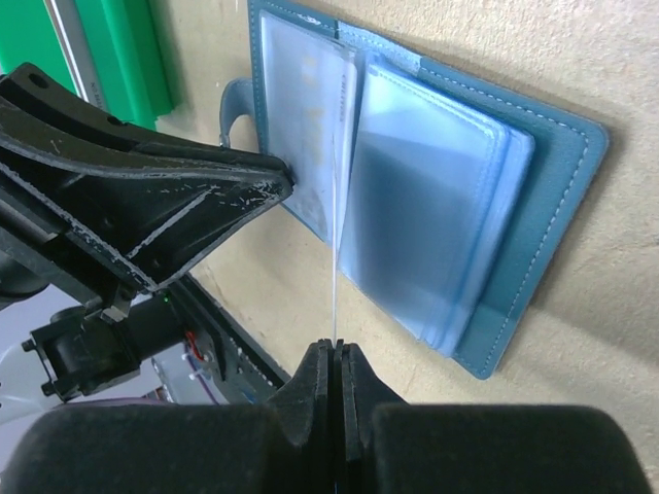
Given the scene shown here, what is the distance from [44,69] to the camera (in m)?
0.378

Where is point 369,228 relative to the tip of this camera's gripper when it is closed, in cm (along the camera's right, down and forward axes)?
(1.3, -3.5, 3.1)

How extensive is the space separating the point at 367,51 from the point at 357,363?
0.333 ft

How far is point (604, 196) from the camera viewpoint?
0.364 feet

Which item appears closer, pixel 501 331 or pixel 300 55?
pixel 501 331

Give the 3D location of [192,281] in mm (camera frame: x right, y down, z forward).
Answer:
(-147, 37, 483)

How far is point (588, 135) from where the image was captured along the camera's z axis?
0.101 m

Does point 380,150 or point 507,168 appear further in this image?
point 380,150

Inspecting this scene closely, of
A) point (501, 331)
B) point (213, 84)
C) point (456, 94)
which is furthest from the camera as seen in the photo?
point (213, 84)

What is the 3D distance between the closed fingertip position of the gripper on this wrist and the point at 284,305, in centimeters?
16.3

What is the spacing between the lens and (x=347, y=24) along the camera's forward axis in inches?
6.12

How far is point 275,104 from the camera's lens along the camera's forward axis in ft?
0.670

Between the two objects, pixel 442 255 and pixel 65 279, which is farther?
pixel 65 279

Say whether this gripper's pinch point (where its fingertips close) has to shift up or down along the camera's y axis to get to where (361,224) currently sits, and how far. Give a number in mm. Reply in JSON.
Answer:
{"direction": "up", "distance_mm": 37}

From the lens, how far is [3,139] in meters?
0.160

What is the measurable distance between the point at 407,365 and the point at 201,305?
31.0 centimetres

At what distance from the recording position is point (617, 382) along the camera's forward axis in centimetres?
12.7

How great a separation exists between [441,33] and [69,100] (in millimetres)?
159

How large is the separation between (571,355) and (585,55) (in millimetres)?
88

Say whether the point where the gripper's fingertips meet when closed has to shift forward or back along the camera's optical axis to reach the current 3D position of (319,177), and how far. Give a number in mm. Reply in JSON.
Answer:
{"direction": "forward", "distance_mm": 48}

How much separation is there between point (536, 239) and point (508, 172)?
2.1 cm

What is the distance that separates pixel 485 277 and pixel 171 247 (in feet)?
0.473

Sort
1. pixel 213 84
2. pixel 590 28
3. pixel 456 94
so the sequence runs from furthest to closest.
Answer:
pixel 213 84 > pixel 456 94 > pixel 590 28

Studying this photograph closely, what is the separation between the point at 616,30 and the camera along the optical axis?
9.7cm

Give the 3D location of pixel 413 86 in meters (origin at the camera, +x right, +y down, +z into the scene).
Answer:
(0.025, -0.047, 0.132)

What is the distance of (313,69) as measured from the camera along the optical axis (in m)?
0.171

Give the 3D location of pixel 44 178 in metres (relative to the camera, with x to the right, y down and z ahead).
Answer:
(-0.110, -0.027, 0.176)
